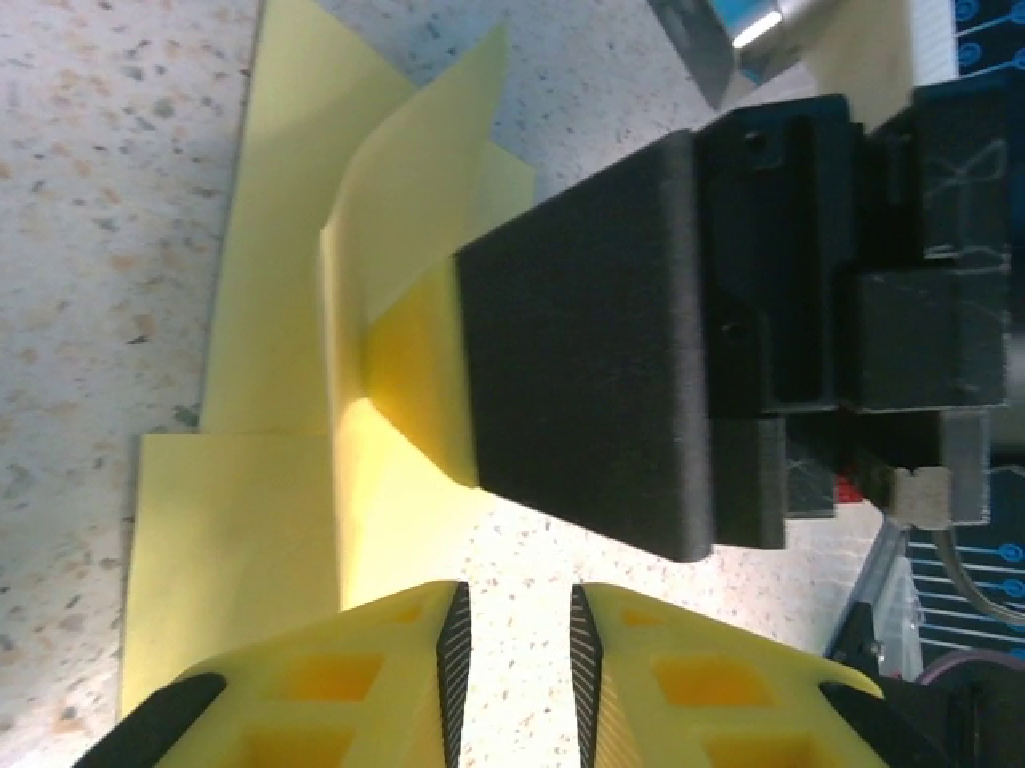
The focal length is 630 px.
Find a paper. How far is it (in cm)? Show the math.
Pixel: (273, 528)
Edges: (128, 575), (337, 575)
Size in pixels = 337 - 128 = 209 px
Physical size ~ 4.2 cm
Distance = focal length * physical size / size in pixels = 630 * 4.2 / 209 = 12.7 cm
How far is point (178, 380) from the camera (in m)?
0.116
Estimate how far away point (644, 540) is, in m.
0.088
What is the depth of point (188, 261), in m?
0.118
